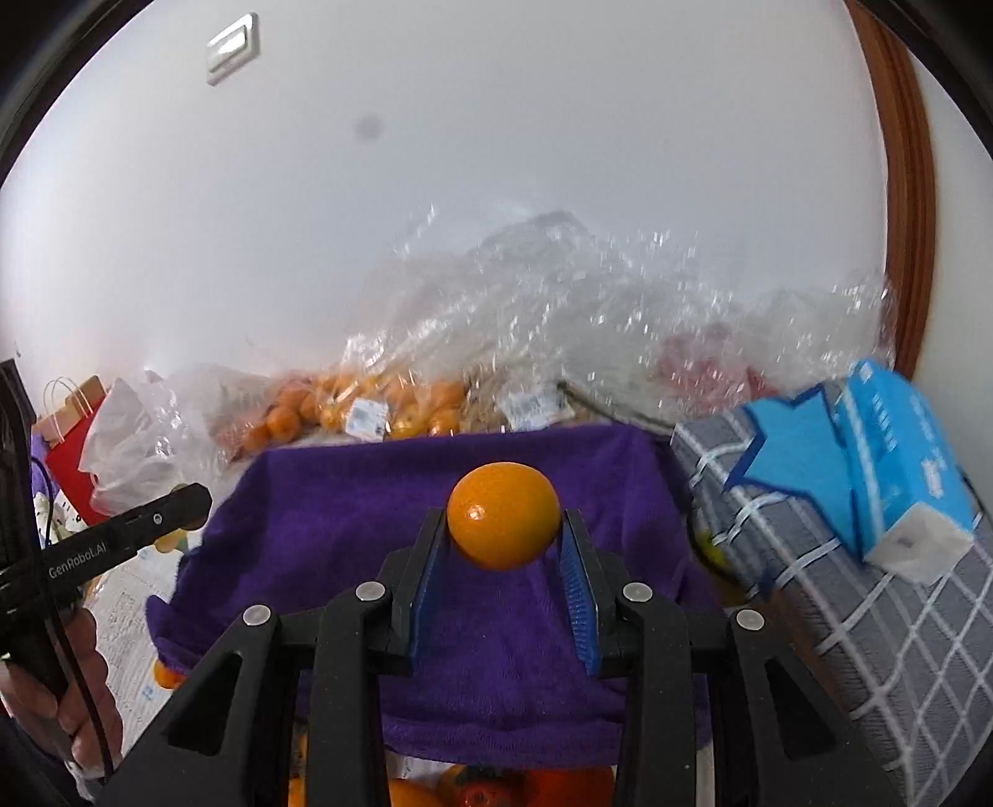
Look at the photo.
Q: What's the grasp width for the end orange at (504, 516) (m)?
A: 0.034 m.
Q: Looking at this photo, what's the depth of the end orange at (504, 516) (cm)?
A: 10.6 cm.
